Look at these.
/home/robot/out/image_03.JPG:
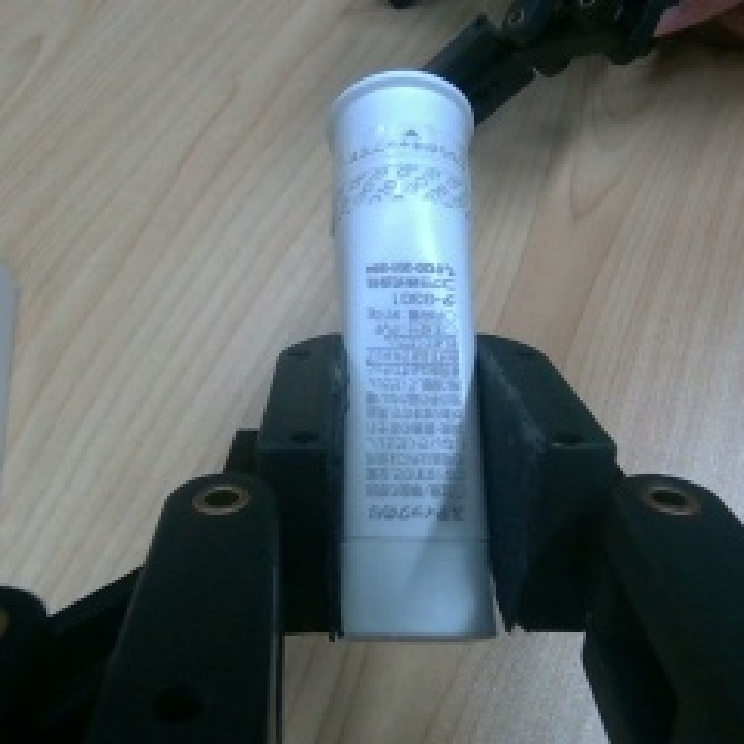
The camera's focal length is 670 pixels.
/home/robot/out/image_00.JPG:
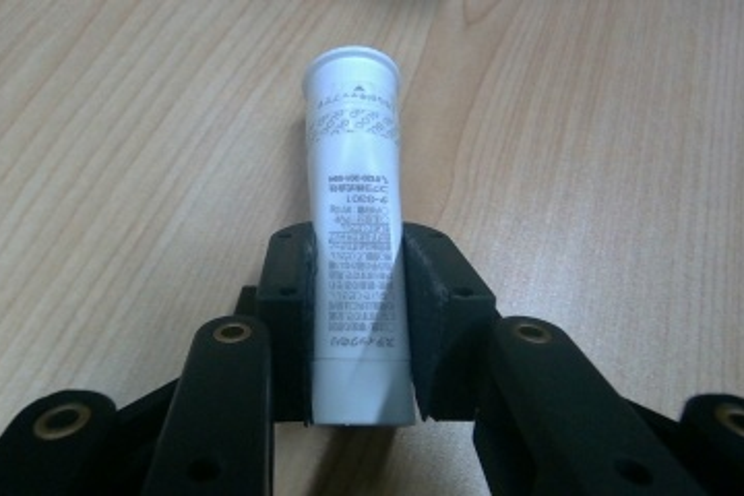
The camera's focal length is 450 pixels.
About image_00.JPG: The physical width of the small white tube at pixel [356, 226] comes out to 1.8 cm.
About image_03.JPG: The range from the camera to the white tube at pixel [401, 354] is 9.6 cm.
